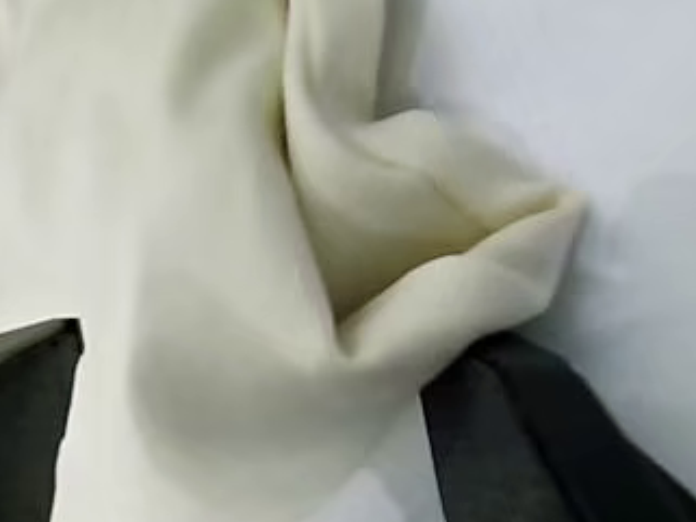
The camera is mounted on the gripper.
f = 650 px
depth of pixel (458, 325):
75 millimetres
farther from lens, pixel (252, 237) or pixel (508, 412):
Pixel (252, 237)
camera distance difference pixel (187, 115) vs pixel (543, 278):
28 millimetres
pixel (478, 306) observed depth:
74 millimetres
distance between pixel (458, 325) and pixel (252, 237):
34 millimetres
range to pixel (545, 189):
88 millimetres
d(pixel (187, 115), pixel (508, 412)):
70 millimetres
